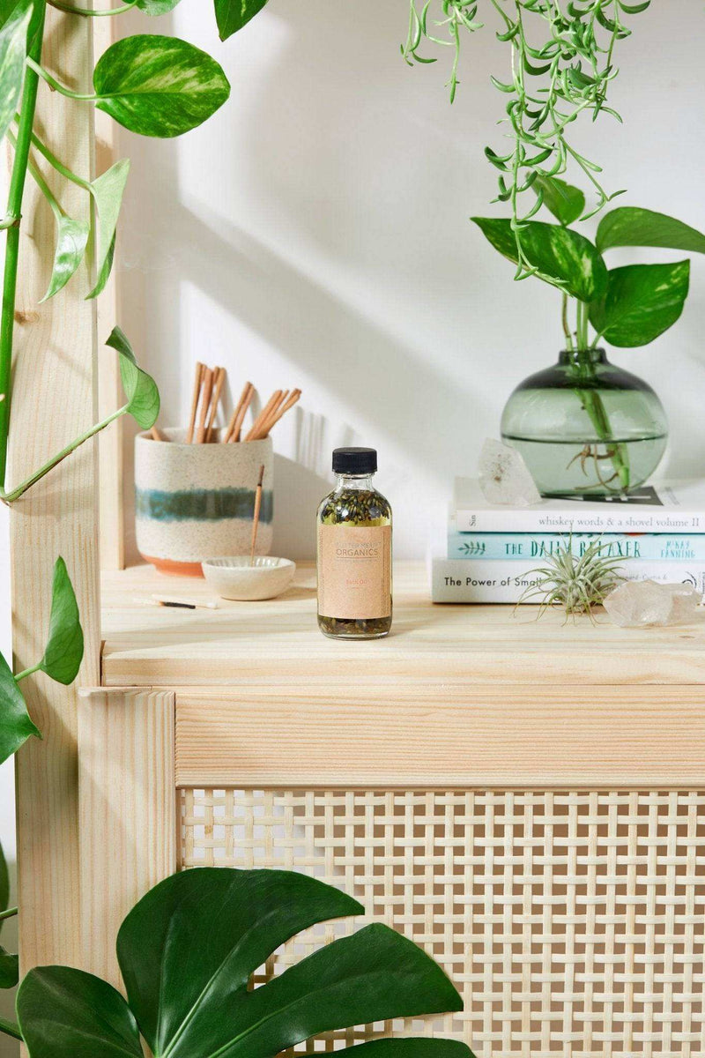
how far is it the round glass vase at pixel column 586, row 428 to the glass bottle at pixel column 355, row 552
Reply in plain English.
That's roughly 0.217 metres.

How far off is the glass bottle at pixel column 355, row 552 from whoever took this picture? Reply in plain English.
Estimated at 0.952 metres.

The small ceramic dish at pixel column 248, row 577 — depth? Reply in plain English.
Close to 1.030 metres.

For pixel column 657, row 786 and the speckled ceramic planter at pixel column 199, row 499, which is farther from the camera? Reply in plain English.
I think the speckled ceramic planter at pixel column 199, row 499.

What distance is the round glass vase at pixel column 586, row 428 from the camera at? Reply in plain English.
Somewhere near 1.080 metres.

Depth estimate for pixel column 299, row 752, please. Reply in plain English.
The depth is 0.929 metres.

